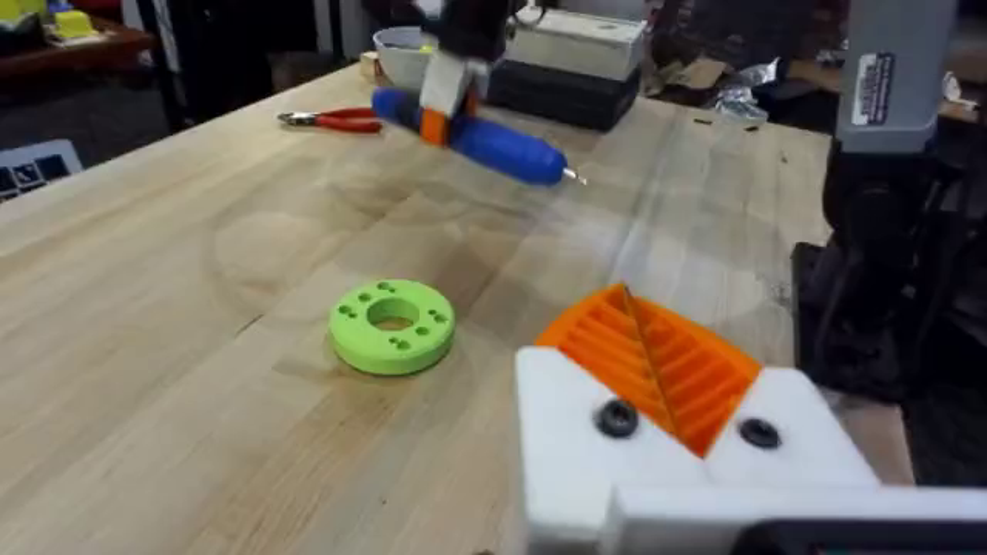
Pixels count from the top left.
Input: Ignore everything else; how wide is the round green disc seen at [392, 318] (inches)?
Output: 3.3 inches
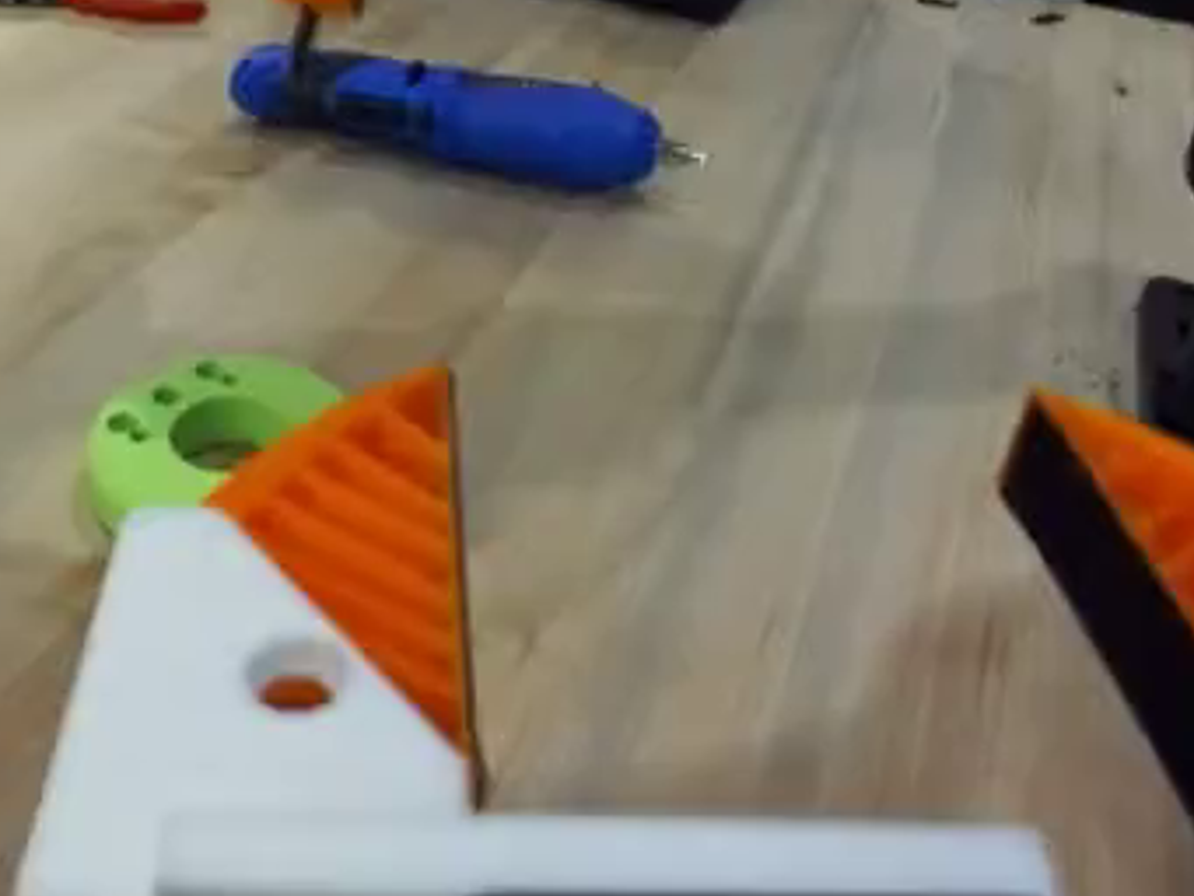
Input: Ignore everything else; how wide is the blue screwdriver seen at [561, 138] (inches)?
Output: 1.7 inches
